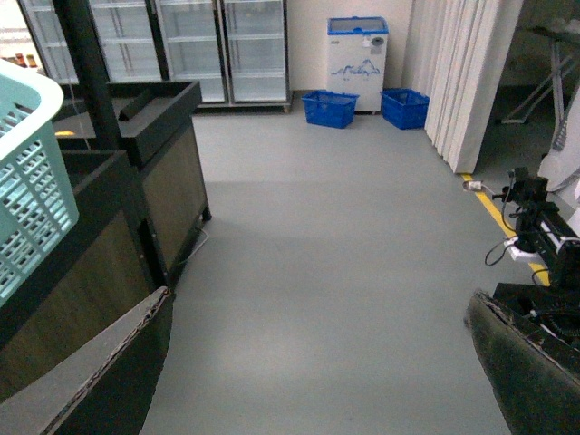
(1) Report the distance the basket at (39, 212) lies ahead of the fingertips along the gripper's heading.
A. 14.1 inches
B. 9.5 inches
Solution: B
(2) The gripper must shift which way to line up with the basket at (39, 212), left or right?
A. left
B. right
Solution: A
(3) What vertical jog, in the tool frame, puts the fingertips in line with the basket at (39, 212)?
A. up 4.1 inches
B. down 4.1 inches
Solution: B
